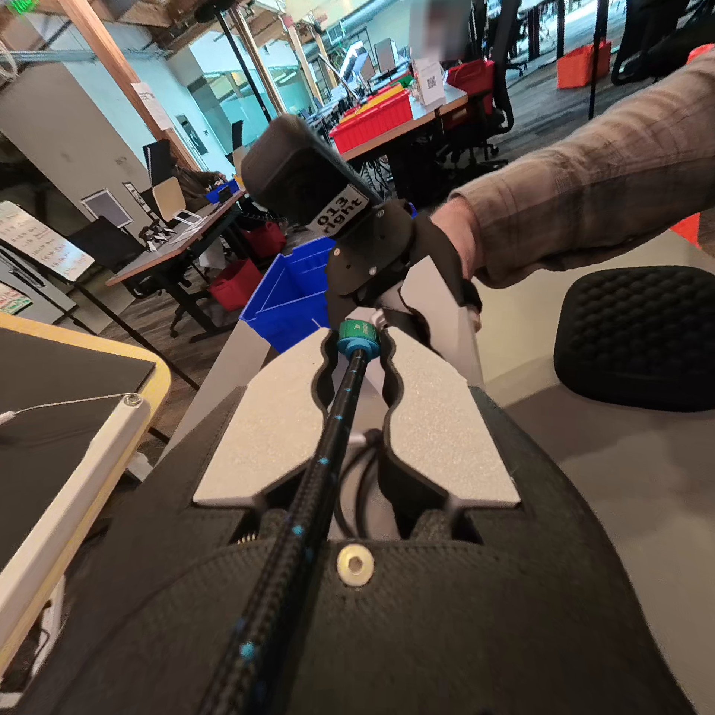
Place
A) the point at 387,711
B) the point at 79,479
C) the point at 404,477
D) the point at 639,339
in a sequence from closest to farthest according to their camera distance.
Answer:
the point at 387,711 < the point at 404,477 < the point at 79,479 < the point at 639,339

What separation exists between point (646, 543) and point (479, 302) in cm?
19.8

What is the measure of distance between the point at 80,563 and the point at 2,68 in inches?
214.83

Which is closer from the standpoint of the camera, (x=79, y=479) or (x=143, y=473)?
(x=79, y=479)

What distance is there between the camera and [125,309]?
460.4 cm

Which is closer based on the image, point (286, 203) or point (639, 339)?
point (286, 203)

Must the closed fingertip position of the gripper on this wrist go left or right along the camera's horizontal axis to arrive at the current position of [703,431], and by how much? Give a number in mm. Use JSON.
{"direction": "right", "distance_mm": 263}

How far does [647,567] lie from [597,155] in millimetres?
279

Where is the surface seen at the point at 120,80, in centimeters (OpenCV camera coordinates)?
(-253.2, -295.3, 319.9)

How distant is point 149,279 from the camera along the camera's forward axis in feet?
8.644

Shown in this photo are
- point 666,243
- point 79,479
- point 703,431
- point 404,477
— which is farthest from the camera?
point 666,243

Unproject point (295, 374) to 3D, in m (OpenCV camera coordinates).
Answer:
(-0.020, 0.005, 0.098)

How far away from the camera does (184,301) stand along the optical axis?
2.337 meters

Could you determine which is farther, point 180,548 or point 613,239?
point 613,239

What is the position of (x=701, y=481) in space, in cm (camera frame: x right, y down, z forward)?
(24.1, 8.7, 21.0)

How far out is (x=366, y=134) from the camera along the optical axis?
1501mm

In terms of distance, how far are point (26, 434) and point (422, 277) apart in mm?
304

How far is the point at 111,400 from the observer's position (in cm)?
26.0

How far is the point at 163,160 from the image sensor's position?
2135 millimetres

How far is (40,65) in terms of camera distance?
4281 millimetres

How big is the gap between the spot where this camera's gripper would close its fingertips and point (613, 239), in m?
0.238

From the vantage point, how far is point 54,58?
4.146 metres

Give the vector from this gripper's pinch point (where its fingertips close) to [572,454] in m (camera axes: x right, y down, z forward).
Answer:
(0.181, 0.093, 0.110)

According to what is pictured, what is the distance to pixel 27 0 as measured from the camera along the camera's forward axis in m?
3.045

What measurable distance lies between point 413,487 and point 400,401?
2.6 cm

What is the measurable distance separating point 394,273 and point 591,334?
0.239 metres

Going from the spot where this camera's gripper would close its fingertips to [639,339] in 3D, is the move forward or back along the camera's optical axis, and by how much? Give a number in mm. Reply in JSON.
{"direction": "forward", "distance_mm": 135}
